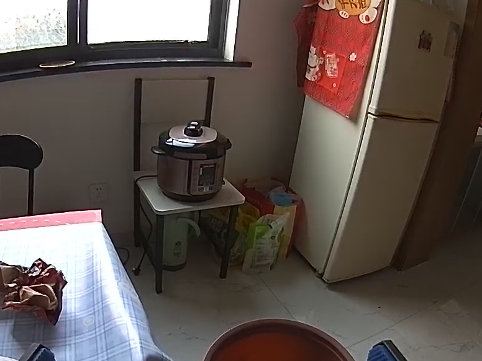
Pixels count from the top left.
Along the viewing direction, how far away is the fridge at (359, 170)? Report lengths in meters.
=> 1.460 m.
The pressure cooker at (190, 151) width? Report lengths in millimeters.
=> 272 mm.
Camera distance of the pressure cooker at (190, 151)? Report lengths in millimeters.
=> 1366 mm.
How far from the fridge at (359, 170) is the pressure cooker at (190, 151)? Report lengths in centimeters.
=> 68.9 cm.
